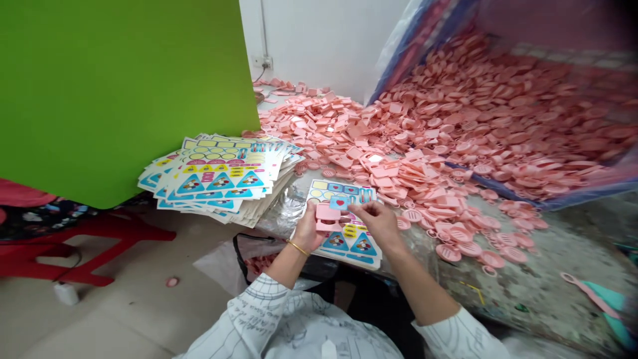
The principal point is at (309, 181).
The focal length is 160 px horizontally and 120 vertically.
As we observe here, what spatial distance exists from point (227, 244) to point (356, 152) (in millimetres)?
623

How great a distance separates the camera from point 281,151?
19.53 inches

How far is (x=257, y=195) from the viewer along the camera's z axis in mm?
355

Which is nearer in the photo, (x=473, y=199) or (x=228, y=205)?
(x=228, y=205)

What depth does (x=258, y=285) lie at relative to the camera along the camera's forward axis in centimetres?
25.5

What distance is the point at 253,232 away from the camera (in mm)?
601

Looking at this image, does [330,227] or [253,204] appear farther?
[253,204]

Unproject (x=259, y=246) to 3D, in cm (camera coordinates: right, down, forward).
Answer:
(-18.2, 31.1, 57.3)

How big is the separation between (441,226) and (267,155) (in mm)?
548

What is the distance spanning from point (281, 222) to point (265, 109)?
0.861 meters

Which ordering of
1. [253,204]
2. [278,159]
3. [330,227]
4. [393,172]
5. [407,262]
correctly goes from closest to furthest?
[407,262]
[330,227]
[253,204]
[278,159]
[393,172]

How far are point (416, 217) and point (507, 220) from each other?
347 millimetres

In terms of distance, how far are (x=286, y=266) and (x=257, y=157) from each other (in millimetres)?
353

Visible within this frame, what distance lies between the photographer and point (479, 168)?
1.986 ft

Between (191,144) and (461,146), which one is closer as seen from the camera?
(191,144)

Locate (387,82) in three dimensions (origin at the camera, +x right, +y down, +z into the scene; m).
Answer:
(0.345, -0.588, 0.706)

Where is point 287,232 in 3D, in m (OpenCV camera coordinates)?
(-0.056, 0.169, 0.401)

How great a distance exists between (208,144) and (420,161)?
750 millimetres

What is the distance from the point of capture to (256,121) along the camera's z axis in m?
0.654

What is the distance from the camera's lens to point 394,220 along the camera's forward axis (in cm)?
29.6

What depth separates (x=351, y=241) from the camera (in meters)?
0.384

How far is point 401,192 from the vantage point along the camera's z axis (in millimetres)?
496

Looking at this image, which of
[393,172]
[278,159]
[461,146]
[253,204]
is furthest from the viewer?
[461,146]
